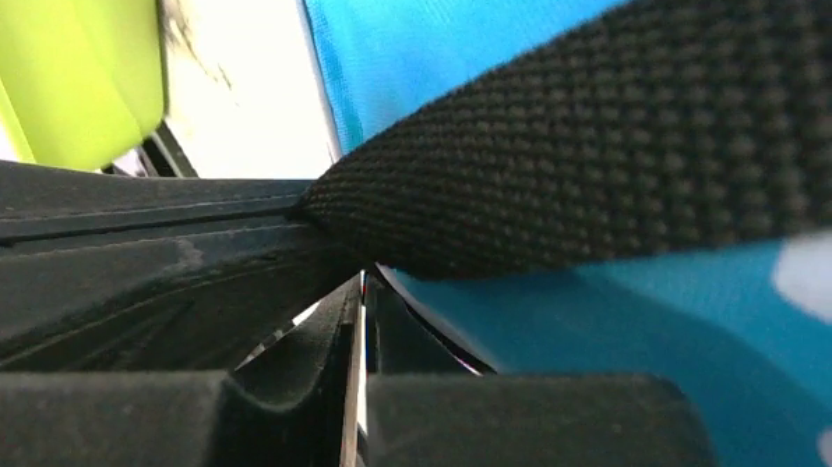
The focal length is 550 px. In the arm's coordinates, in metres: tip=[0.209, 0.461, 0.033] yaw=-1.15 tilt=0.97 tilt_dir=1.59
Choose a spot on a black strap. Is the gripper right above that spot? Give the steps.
Black strap: pixel (439, 198)
Spot straight below the gripper: (414, 255)
Offset right in the image ≈ 0.049 m
Offset up in the image ≈ 0.054 m
Image right, in the arm's axes = (cos(yaw), sin(yaw)) = (cos(-1.15), sin(-1.15)) = (0.408, -0.913)
Image up, in the arm's axes = (-sin(yaw), cos(yaw)) = (0.913, 0.408)
Move = offset right * image right + offset up * image up = 0.049 * (0.408, -0.913) + 0.054 * (0.913, 0.408) = (0.069, -0.023) m
Goal = tip + move = (0.209, 0.461) + (0.069, -0.023) = (0.278, 0.438) m
Distance to move = sqrt(0.069^2 + (-0.023)^2) = 0.073 m
Lined up (within 0.02 m)? 0.073 >= 0.02, so no
